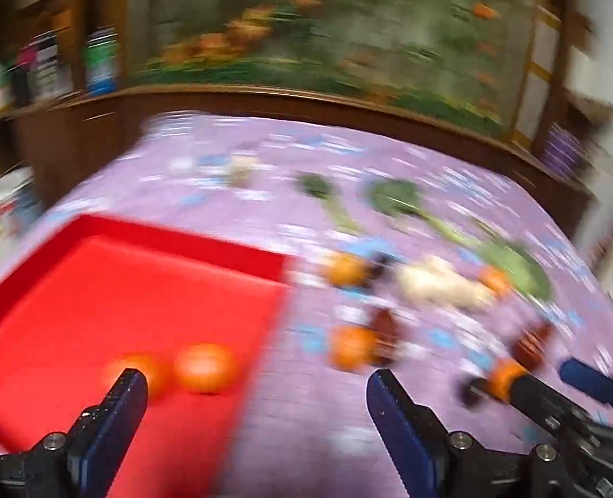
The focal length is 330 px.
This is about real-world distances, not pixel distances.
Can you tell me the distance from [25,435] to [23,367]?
59 millimetres

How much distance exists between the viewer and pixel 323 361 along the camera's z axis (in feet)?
0.741

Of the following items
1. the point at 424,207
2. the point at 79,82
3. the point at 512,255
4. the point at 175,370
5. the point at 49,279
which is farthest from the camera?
the point at 79,82

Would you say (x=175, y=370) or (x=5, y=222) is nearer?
(x=175, y=370)

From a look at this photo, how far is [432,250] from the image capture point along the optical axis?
1.207ft

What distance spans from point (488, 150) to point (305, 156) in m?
1.167

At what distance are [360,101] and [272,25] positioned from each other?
0.481m

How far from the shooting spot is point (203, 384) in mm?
179

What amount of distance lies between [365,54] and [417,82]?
257mm

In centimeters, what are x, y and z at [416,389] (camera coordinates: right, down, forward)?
(8.5, 10.1, 21.8)

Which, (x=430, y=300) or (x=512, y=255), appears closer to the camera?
(x=430, y=300)

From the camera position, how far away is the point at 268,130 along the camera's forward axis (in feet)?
2.103

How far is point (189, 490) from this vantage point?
0.135 m

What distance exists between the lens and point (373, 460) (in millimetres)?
169

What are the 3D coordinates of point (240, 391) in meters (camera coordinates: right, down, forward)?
(-0.041, 0.092, 0.195)

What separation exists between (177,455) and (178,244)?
0.614 ft

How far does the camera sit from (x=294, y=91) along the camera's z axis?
122.5 cm

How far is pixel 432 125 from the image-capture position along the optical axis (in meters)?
1.265

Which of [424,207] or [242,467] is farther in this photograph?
[424,207]

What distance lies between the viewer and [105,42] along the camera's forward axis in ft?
3.324

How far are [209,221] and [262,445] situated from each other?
24.8 cm

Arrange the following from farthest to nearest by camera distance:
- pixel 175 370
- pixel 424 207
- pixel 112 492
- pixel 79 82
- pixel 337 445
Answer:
pixel 79 82, pixel 424 207, pixel 175 370, pixel 337 445, pixel 112 492

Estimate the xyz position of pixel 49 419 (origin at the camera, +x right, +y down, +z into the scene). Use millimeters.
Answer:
(-164, 108, 140)
